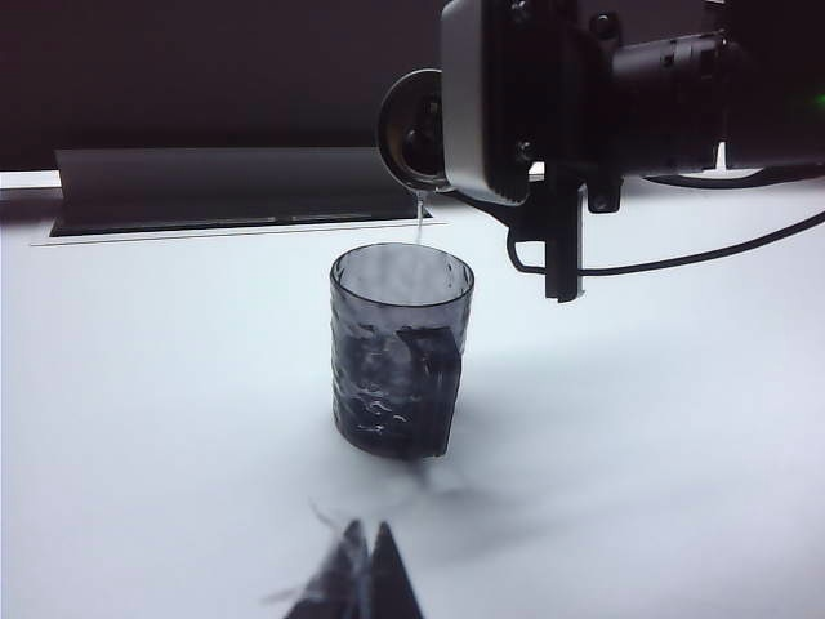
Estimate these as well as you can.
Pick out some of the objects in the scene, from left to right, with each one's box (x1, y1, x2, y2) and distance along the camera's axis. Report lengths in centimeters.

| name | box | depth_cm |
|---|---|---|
| black flat panel | [0, 0, 443, 170] | 55.9 |
| black flat panel | [53, 147, 416, 236] | 59.6 |

